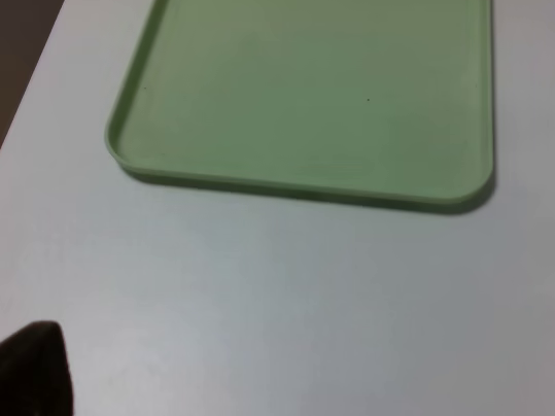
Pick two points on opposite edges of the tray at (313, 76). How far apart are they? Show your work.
True size ≈ 27.0 cm
Edge pixels: (125, 81), (491, 81)
Size in the image = 491 - 125 = 366 px
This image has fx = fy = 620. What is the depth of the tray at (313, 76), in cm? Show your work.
Distance = focal length · true size / size in the image = 620 · 27.0 / 366 = 45.7 cm
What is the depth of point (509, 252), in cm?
39.2
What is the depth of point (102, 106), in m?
0.464
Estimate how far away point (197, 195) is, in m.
0.421
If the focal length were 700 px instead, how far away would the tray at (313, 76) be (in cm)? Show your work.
Distance = focal length · true size / size in the image = 700 · 27.0 / 366 = 51.6 cm
